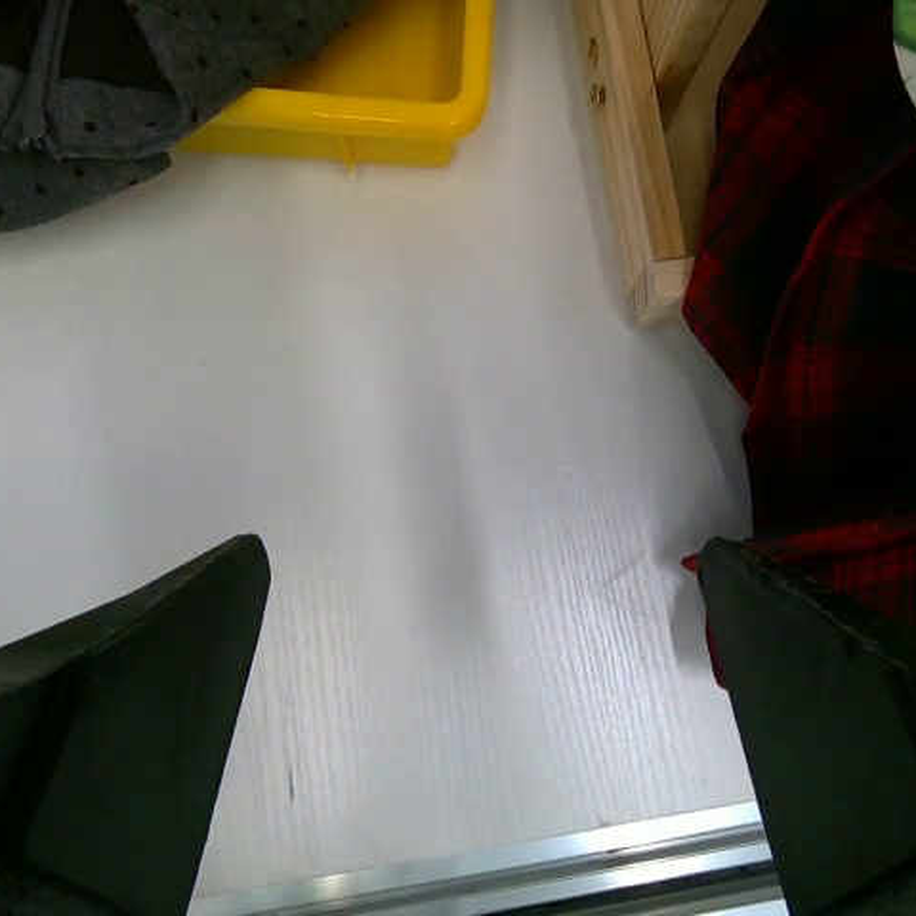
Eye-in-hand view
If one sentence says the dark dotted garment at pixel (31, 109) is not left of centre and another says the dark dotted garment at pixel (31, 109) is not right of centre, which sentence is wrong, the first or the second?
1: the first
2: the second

1

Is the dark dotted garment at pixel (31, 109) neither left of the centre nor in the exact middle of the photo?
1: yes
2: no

2

